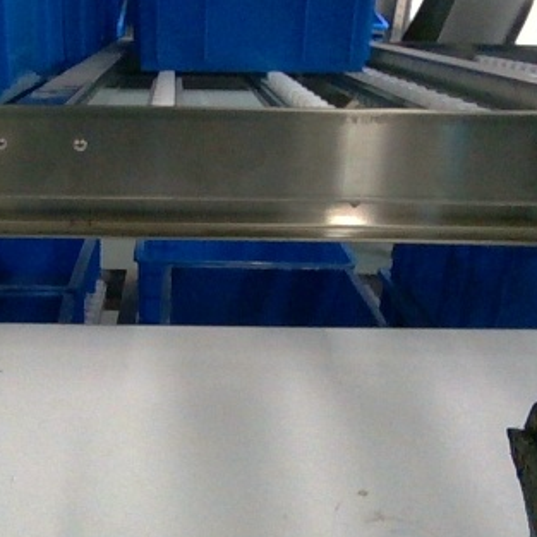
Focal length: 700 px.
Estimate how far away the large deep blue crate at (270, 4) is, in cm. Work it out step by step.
Actual size ≈ 31.3 cm
Endpoints: (137, 3), (372, 6)
Size in pixels = sqrt((372 - 137)^2 + (6 - 3)^2) = 235 px
Distance from the camera = focal length * actual size / size in pixels = 700 * 31.3 / 235 = 93.2 cm
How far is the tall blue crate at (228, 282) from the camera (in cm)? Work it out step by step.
Actual size ≈ 40.0 cm
Endpoints: (139, 281), (362, 285)
Size in pixels = sqrt((362 - 139)^2 + (285 - 281)^2) = 223 px
Distance from the camera = focal length * actual size / size in pixels = 700 * 40.0 / 223 = 125.6 cm
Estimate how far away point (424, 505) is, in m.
0.42
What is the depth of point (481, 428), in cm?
48.6
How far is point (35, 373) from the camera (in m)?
0.53
